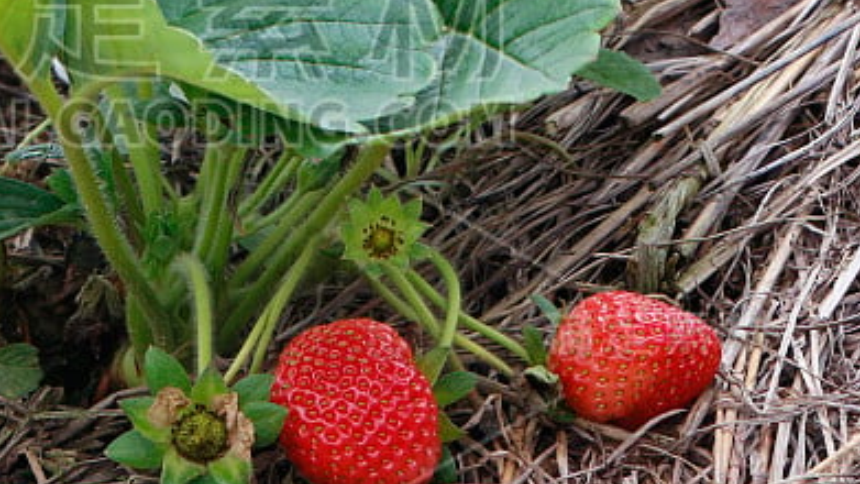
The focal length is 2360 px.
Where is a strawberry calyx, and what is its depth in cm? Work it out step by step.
Pixel: (199, 434)
Opposite edges: (135, 397), (251, 471)
Apparent size = √((251 - 135)² + (471 - 397)²) = 138 px
Real size ≈ 2.4 cm
Depth = focal length · real size / apparent size = 2360 · 2.4 / 138 = 41.0 cm
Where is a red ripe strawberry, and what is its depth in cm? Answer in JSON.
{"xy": [357, 410], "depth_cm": 40.4}
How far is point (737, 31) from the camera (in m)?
0.51
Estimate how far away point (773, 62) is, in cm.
48.8
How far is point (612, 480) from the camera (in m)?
0.42
